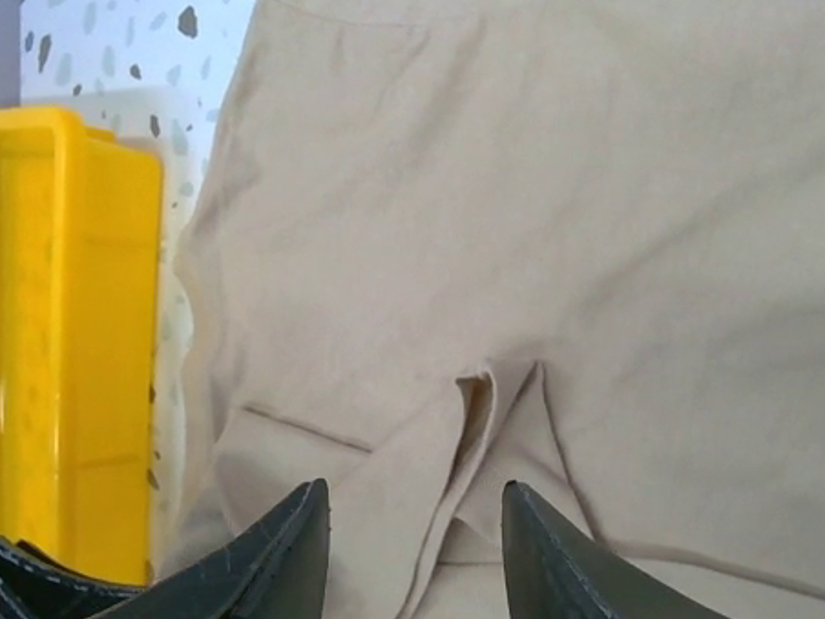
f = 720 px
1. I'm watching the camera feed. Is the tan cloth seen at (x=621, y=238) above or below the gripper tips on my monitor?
above
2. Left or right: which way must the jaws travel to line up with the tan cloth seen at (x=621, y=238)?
right
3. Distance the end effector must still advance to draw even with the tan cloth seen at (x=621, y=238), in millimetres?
112 millimetres
